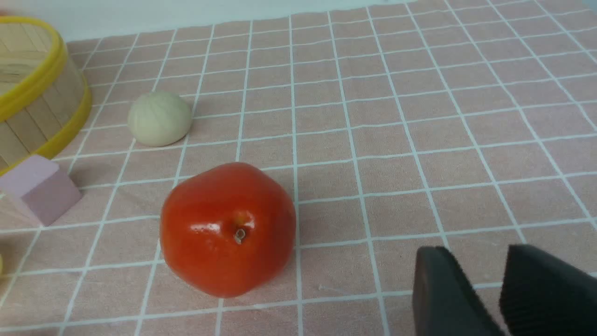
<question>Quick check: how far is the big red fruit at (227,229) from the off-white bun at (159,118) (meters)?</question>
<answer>0.181</answer>
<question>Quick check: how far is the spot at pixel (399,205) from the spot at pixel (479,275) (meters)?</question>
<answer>0.072</answer>
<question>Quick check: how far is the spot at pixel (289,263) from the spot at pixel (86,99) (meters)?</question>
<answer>0.288</answer>
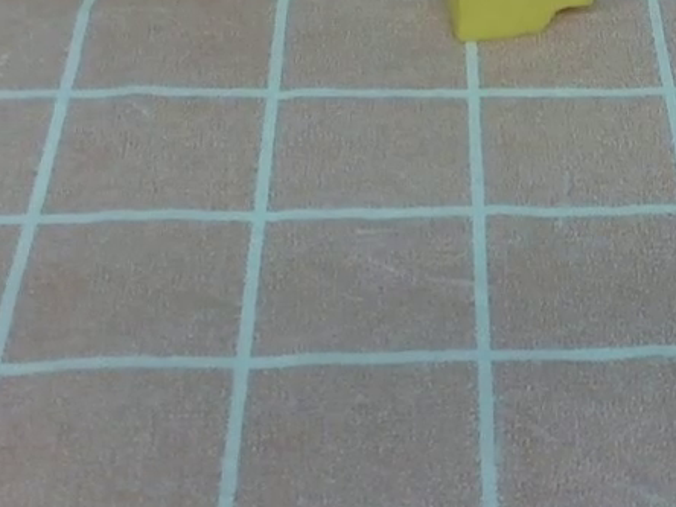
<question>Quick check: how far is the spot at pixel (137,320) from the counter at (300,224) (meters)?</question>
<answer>0.043</answer>
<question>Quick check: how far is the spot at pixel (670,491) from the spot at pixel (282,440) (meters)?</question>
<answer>0.076</answer>
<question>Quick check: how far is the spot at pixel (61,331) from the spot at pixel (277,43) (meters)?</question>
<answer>0.104</answer>
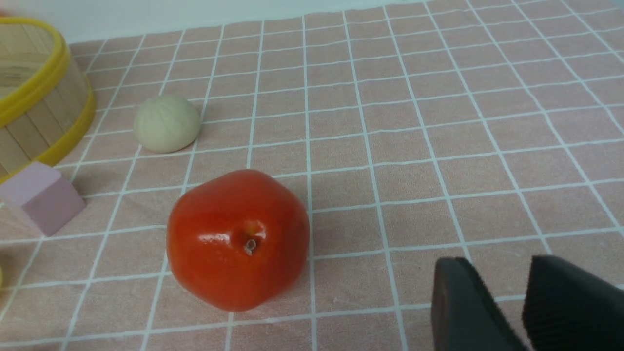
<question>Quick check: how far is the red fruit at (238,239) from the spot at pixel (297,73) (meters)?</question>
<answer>0.273</answer>
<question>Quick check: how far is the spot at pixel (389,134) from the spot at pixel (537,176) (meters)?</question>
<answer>0.117</answer>
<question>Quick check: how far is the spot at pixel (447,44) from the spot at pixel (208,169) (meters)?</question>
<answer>0.284</answer>
